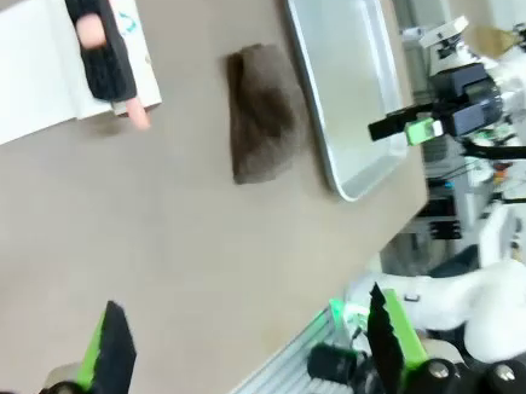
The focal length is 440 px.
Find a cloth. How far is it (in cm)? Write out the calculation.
Location: (267, 105)
Edges: (265, 46), (270, 178)
Apparent span = sqrt((270 - 265)^2 + (178 - 46)^2) = 132 px
Physical span ≈ 15.7 cm
Distance from the camera = focal length * physical span / apparent span = 440 * 15.7 / 132 = 52.3 cm
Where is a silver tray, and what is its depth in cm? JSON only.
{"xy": [347, 63], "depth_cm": 73.9}
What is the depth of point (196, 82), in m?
0.48
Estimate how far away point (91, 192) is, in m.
0.38
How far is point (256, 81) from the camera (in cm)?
49.1
